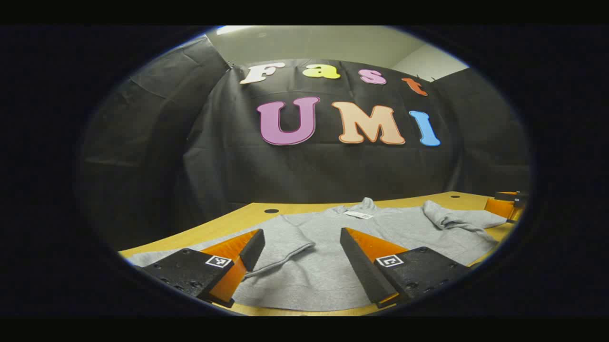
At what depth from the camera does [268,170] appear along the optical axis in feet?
2.141

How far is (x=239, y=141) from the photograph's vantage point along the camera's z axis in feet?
2.109

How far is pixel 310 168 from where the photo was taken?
64.9cm

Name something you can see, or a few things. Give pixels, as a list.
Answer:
- wooden table (247, 213)
- grey garment (328, 266)

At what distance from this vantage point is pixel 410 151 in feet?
2.019

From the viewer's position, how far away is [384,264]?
0.062 metres

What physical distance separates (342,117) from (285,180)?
0.410m

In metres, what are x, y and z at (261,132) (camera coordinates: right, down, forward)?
(-0.187, -0.214, 0.628)

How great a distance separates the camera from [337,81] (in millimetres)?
625

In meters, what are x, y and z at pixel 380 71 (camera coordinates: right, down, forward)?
(0.464, -0.718, 0.632)

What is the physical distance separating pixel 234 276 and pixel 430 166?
874 millimetres

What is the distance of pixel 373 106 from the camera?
622 mm

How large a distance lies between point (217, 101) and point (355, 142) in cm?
75.1

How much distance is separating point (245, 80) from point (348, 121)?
0.605 metres

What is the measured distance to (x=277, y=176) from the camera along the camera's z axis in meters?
0.655
